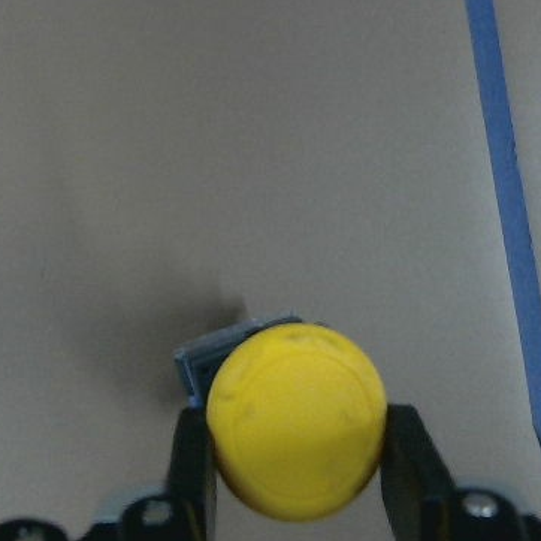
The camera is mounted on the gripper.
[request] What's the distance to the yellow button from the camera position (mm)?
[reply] 146 mm
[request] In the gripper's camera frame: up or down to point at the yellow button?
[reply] up
